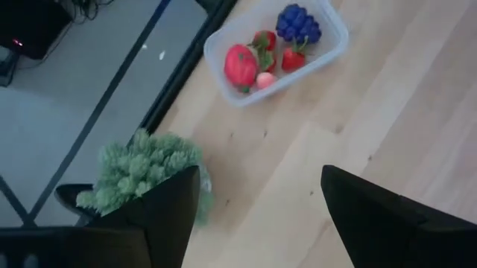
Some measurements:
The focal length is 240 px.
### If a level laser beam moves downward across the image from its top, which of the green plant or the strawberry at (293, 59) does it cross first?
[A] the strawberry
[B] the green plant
A

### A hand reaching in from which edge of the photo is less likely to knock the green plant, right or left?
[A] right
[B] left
A

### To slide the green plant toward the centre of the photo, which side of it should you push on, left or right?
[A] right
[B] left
B

